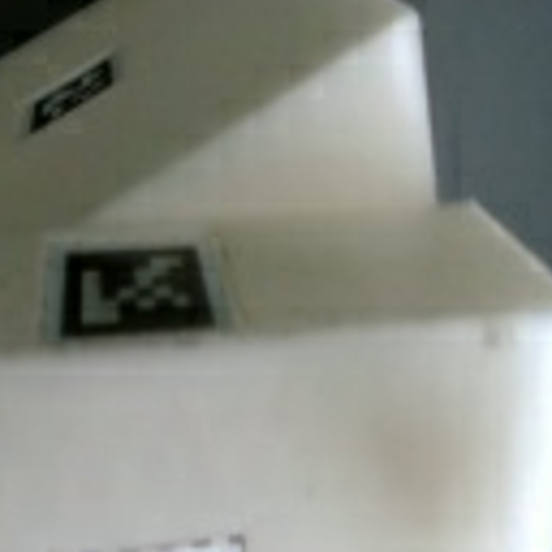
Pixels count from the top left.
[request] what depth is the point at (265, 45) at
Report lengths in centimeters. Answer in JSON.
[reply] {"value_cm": 13.5}
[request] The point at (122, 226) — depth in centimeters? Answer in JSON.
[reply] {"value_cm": 10.8}
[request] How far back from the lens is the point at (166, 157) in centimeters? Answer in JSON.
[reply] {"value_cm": 11.3}
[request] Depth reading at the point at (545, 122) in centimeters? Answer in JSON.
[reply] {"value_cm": 28.1}
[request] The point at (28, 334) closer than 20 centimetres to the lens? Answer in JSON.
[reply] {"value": true}
